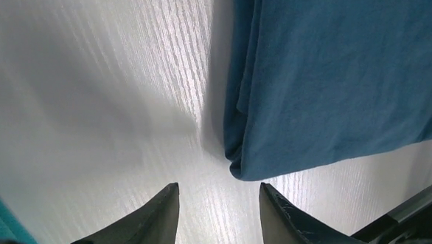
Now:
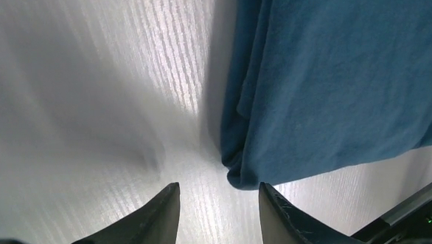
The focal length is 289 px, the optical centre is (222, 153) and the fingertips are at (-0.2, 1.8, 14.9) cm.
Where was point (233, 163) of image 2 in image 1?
[235, 156]
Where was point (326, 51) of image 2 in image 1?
[315, 51]
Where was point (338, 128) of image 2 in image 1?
[332, 122]
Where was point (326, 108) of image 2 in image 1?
[318, 104]
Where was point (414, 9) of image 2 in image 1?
[400, 9]
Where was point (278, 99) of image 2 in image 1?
[271, 96]
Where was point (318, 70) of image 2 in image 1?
[308, 69]
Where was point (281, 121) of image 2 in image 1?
[276, 116]
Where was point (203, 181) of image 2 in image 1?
[209, 171]
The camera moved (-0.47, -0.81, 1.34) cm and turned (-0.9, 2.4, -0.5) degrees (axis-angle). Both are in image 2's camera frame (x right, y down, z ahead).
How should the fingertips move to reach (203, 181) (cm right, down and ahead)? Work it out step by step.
Same point in image 1: (209, 171)
Lens distortion: small
Corrected for the turn = (209, 171) rotated by (0.9, -2.4, 0.5) degrees = (197, 166)
Disparity in y = 166 - 181 = -15 px
Pixels from centre = 166 - 153 = 13 px
Depth = (focal length * move down - pixels from centre * move ahead) / disparity = (289 * (-0.81) - 13 * 1.34) / (-15) = (-234.09 - 17.42) / (-15) = -251.51 / (-15) = 16.8 cm
Right of the camera = (x - centre x) * depth / focal length = (203 - 222) * 16.8 / 289 = -1.1 cm
Down from the camera = (y - centre y) * depth / focal length = (181 - 153) * 16.8 / 289 = 1.6 cm
From the fingertips = (right, down, depth) - fingertips = (-1.1, 1.6, 16.8) - (-0.2, 1.8, 14.9) = (-0.9, -0.2, 1.9) cm
Is that point where the fingertips would close? maybe
